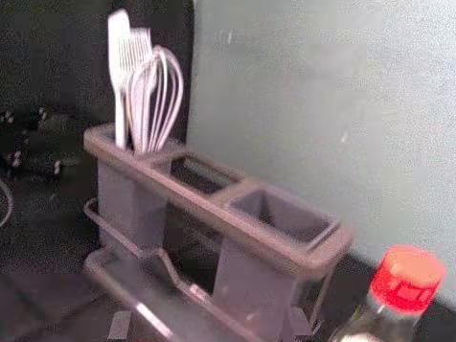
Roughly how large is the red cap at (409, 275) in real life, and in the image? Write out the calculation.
Physical size ≈ 3.7 cm
Opposite edges: (392, 309), (422, 250)
Size in the image = √((422 − 392)² + (309 − 250)²) = 66 px
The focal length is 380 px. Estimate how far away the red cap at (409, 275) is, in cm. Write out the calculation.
Distance = focal length × physical size ÷ size in the image = 380 × 3.7 ÷ 66 = 21.3 cm
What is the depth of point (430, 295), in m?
0.20
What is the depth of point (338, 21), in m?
0.69
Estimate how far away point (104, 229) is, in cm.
36.2
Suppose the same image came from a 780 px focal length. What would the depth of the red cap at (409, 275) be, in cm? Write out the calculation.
Distance = focal length × physical size ÷ size in the image = 780 × 3.7 ÷ 66 = 43.7 cm
